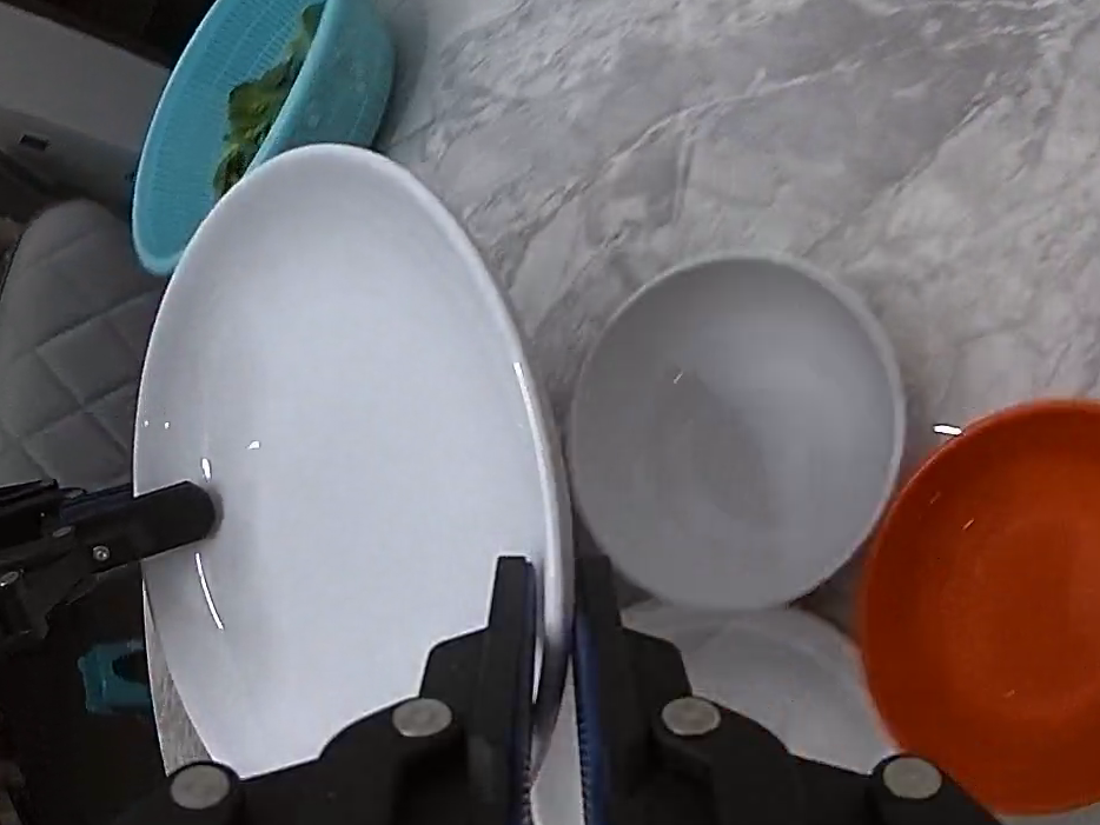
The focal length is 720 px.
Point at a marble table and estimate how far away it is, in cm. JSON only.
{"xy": [955, 51], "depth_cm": 22.4}
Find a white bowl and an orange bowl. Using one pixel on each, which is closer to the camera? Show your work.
White bowl: pixel (737, 433), depth: about 25.7 cm
Orange bowl: pixel (1055, 610), depth: about 17.2 cm
Depths: 17.2 < 25.7
Closer to the camera: orange bowl
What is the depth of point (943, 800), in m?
0.058
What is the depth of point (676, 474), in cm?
25.7
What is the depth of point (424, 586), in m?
0.148
